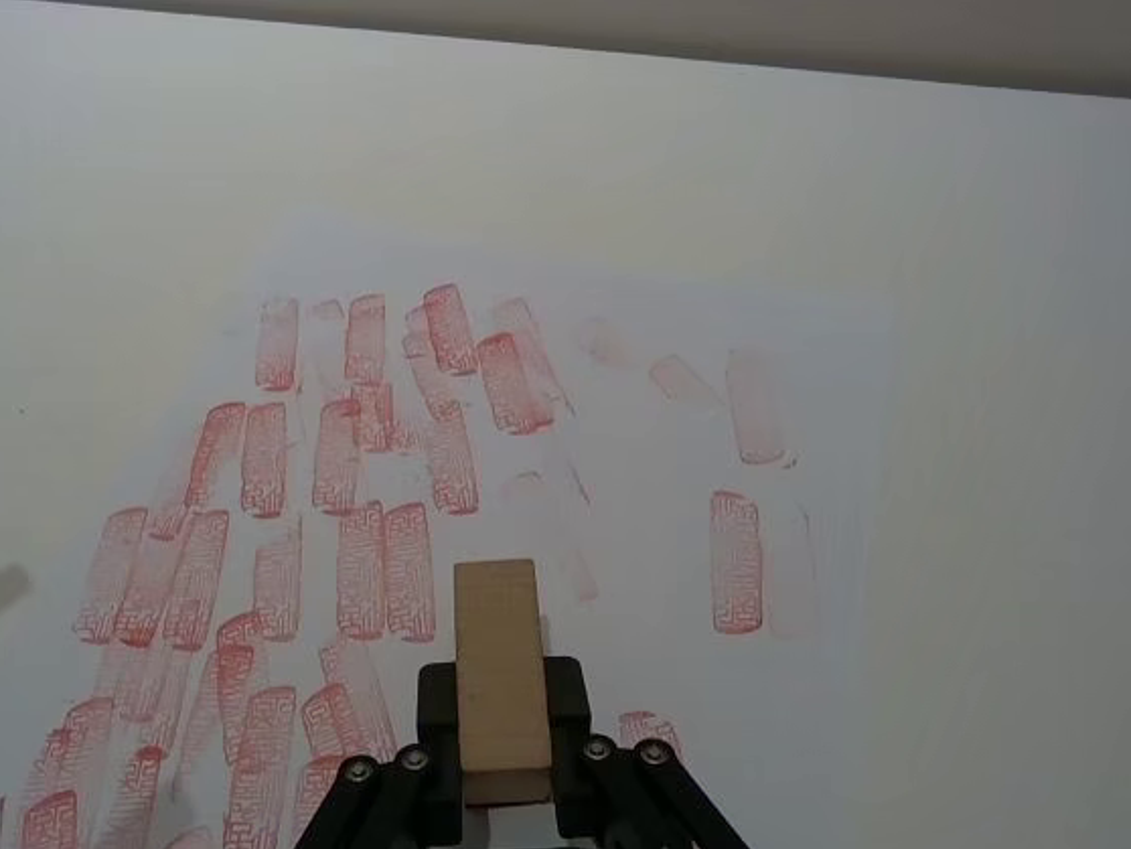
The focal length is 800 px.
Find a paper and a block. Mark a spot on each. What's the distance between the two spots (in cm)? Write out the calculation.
Paper: pixel (408, 408), depth ~ 21.7 cm
Block: pixel (497, 610), depth ~ 16.9 cm
Difference across the image ~ 5.3 cm
Depth difference = 21.7 - 16.9 = 4.8 cm
Total distance = sqrt(difference across the image**2 + depth difference**2) = sqrt(5.3**2 + 4.8**2) = 7.2 cm
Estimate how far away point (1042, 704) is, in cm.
16.5
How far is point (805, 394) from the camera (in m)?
0.20
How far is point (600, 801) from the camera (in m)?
0.14
